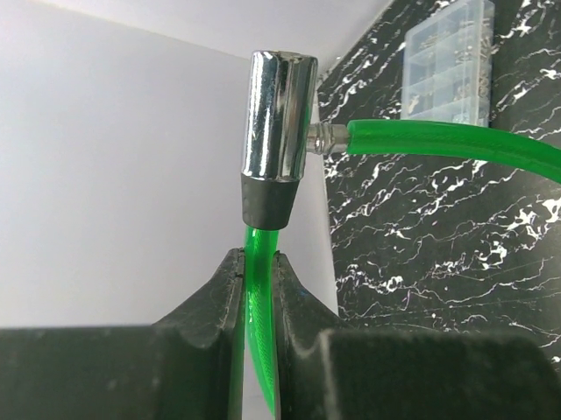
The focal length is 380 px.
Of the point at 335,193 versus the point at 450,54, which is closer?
the point at 450,54

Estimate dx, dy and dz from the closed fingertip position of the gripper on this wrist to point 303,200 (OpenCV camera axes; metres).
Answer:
(0.062, -0.041, 0.748)

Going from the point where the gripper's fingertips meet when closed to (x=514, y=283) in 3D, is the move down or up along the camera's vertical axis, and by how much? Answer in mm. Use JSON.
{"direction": "down", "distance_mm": 73}

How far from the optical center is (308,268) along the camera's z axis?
0.84m

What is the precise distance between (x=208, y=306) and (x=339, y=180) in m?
0.79

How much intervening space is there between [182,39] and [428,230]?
27.54 inches

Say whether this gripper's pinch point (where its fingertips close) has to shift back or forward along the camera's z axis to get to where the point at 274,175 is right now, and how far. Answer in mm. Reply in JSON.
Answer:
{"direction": "back", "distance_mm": 27}

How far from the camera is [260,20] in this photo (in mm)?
853

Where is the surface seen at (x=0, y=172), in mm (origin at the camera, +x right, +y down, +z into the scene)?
(-484, -64, 628)

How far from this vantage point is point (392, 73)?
73.6 centimetres

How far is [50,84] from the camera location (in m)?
0.71

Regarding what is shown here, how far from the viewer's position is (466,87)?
21.11 inches

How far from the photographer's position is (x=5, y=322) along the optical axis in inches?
22.37

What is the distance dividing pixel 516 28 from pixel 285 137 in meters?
0.55

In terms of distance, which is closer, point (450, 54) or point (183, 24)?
point (450, 54)

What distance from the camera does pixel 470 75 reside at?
1.753 feet

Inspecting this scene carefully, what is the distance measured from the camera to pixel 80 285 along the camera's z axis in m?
0.63

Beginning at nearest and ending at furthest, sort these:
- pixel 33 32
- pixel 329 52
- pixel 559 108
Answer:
pixel 559 108, pixel 33 32, pixel 329 52

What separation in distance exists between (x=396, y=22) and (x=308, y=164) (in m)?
0.35

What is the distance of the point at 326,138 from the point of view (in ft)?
0.42

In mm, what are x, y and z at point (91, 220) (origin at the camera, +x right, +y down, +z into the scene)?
(-343, 18, 670)

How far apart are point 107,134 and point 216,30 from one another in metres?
0.36

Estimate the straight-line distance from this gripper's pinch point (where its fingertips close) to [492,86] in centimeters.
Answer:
53.5

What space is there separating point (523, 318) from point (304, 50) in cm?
75.6

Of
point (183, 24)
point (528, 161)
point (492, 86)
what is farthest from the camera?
point (183, 24)

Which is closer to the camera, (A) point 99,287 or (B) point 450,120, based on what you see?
(B) point 450,120

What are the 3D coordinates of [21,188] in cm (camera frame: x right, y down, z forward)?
(-45.1, -3.7, 63.5)
